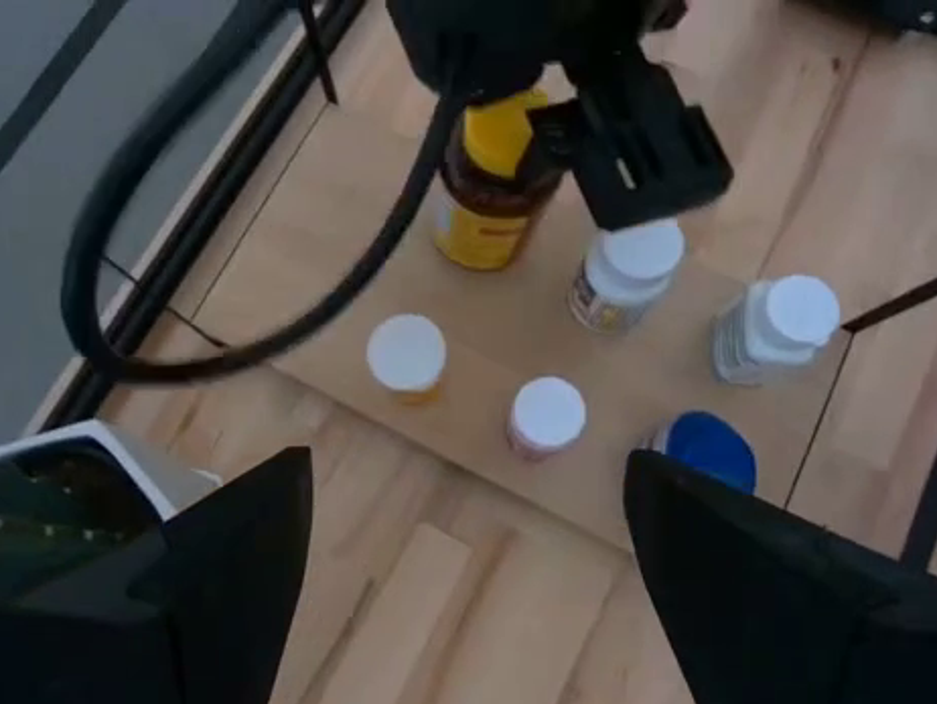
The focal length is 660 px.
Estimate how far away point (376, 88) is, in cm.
54.2
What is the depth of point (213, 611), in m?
0.065
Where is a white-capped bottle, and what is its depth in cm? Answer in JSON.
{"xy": [775, 327], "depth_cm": 35.0}
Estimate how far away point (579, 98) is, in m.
0.252
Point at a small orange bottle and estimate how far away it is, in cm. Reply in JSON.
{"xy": [495, 193], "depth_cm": 34.4}
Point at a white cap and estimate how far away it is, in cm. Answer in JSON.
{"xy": [406, 343], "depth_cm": 37.4}
